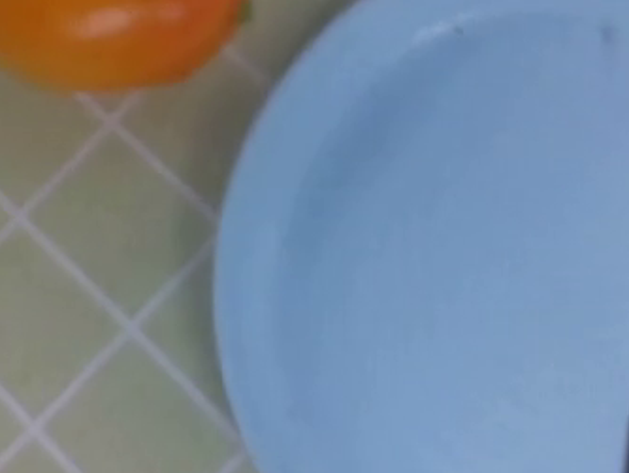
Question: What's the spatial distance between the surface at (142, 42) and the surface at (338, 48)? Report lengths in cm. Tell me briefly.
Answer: The distance separating the surface at (142, 42) and the surface at (338, 48) is roughly 5.8 cm.

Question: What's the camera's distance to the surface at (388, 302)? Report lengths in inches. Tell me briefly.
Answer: Along the camera's viewing axis, the surface at (388, 302) is 12.8 in out.

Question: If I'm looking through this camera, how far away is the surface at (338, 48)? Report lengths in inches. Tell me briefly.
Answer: Measured from the camera, the surface at (338, 48) is 13.0 in away.

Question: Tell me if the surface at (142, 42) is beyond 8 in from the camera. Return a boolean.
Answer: True

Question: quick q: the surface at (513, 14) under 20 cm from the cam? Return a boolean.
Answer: False

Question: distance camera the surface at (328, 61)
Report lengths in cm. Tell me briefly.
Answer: In this image, the depth of the surface at (328, 61) is roughly 33.0 cm.

